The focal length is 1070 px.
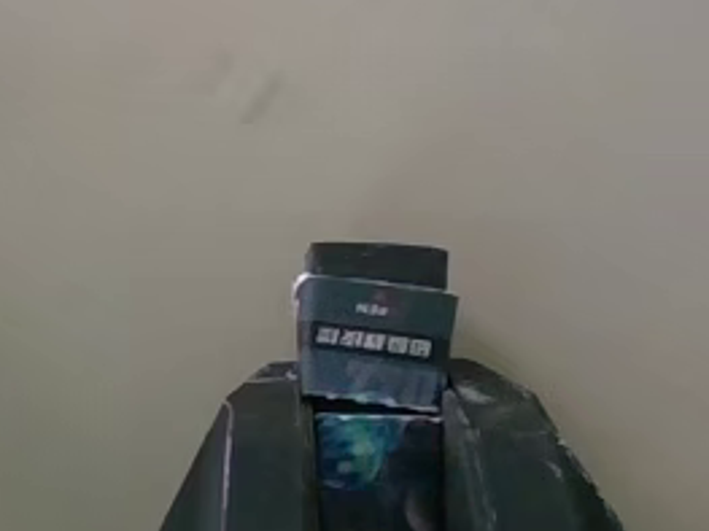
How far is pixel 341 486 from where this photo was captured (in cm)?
10.2

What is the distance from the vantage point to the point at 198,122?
0.400 feet

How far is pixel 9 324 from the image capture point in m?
0.12

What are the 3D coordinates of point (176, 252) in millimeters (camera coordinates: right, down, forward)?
(-20, -1, 119)

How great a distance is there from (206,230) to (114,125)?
1.6 centimetres

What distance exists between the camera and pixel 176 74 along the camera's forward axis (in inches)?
4.85

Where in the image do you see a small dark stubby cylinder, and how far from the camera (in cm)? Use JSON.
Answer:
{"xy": [373, 327], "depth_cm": 10.7}

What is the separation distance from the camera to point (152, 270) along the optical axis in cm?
11.8

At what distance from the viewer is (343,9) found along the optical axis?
126mm

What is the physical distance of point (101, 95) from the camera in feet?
0.40

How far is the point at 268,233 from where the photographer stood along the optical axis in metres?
0.12

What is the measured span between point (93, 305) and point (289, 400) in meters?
0.03

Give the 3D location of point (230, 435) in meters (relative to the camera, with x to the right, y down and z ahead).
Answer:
(-0.012, 0.016, 0.098)
